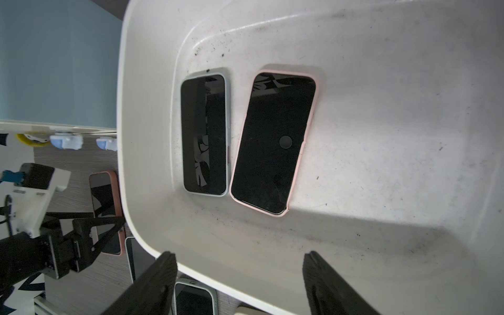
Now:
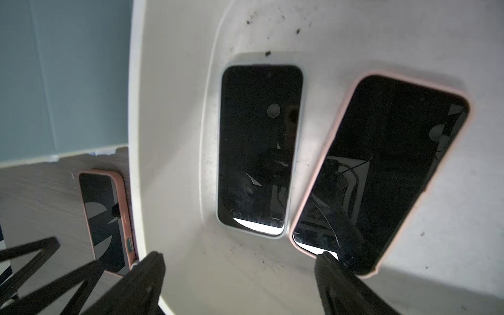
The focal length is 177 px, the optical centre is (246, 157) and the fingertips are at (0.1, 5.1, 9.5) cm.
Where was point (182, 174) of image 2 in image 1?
[155, 151]
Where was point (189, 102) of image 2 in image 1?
[158, 103]
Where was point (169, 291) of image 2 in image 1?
[146, 234]
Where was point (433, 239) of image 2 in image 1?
[325, 180]
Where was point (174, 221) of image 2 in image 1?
[149, 183]
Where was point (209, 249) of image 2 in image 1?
[177, 210]
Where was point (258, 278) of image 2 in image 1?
[212, 229]
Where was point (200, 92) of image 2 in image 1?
[168, 98]
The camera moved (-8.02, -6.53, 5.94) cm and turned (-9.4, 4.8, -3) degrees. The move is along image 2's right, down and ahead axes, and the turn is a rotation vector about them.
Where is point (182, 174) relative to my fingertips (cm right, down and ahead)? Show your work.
In image 1: (155, 151)
Lens distortion: small
With the camera's turn undone = (155, 151) rotated by (9.4, -4.8, 3) degrees = (134, 115)
Parallax in y = 115 − 174 = -59 px
Pixels from centre = 115 − 157 = -42 px
Depth = (focal length × move down − pixels from centre × move ahead) ÷ parallax = (177 × (-6.53) − (-42) × 5.94) ÷ (-59) = (-1155.81 − (-249.48)) ÷ (-59) = -906.33 ÷ (-59) = 15.4 cm
Right of the camera ≈ -5.6 cm
Down from the camera ≈ 1.3 cm
From the fingertips = (right, down, depth) − fingertips = (-5.6, 1.3, 15.4) − (0.1, 5.1, 9.5) = (-5.7, -3.8, 5.9) cm
Is that point where the fingertips would close? no
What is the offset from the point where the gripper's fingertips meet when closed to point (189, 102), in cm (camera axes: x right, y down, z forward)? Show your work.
In image 1: (158, 103)
Lens distortion: small
With the camera's turn undone = (158, 103) rotated by (9.4, -4.8, 3) degrees = (136, 60)
Parallax in x = 136 − 189 = -53 px
Pixels from centre = 136 − 246 = -110 px
Depth = (focal length × move right − pixels from centre × move ahead) ÷ parallax = (177 × (-8.02) − (-110) × 5.94) ÷ (-53) = (-1419.54 − (-653.4)) ÷ (-53) = -766.14 ÷ (-53) = 14.5 cm
Right of the camera ≈ -4.7 cm
Down from the camera ≈ -4.3 cm
From the fingertips = (right, down, depth) − fingertips = (-4.7, -4.3, 14.5) − (0.1, 5.1, 9.5) = (-4.8, -9.4, 5.0) cm
Is that point where the fingertips would close? no
